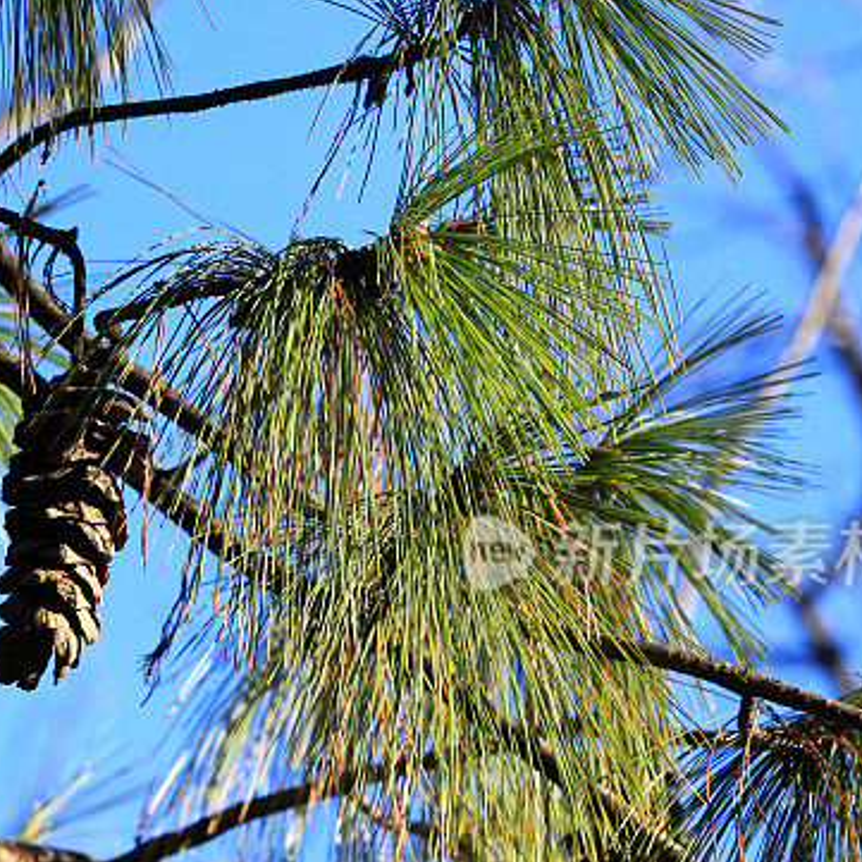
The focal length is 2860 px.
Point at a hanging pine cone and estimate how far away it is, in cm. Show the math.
Position in the image: (60, 524)
Edge pixels: (32, 688), (84, 373)
Span in pixels = sqrt((84 - 32)^2 + (688 - 373)^2) = 319 px
True span ≈ 15.1 cm
Distance from the camera = focal length * true span / span in pixels = 2860 * 15.1 / 319 = 135.4 cm
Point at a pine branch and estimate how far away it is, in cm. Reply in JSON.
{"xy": [273, 84], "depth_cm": 139.8}
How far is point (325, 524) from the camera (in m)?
1.329
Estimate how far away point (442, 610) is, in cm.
132.8
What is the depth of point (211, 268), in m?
1.356
